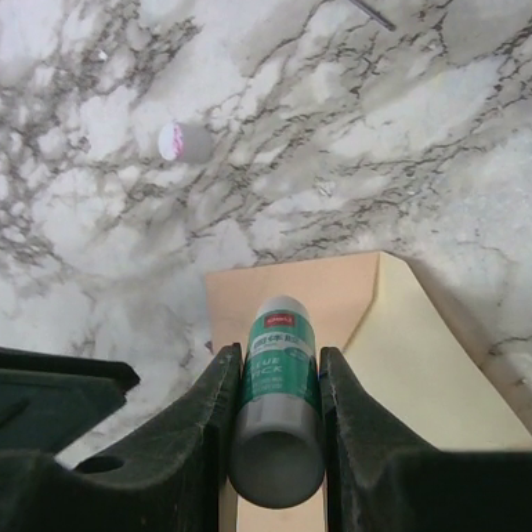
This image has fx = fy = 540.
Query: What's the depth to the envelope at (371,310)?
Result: 23.6 cm from the camera.
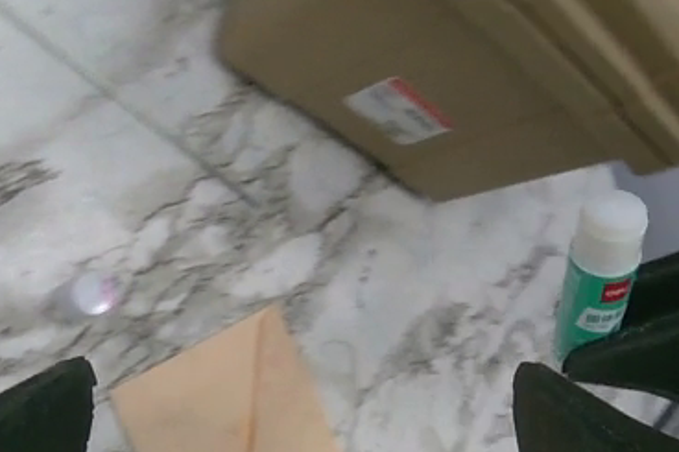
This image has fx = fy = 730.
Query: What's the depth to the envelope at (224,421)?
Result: 37.6 cm from the camera.
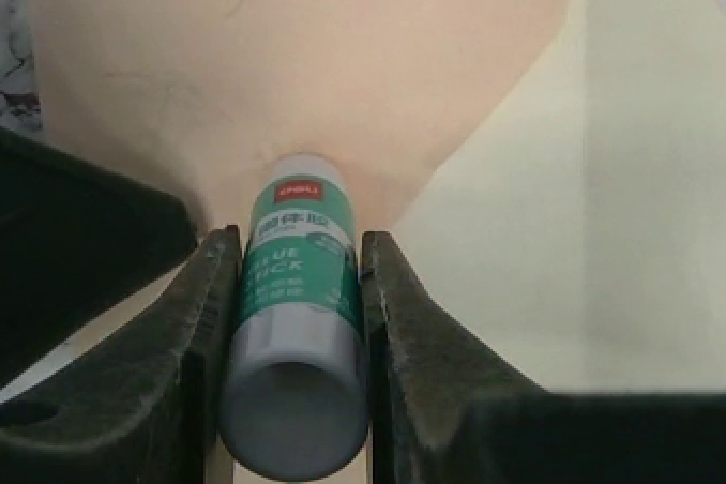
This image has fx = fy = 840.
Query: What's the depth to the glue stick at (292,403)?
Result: 10.4 cm from the camera.
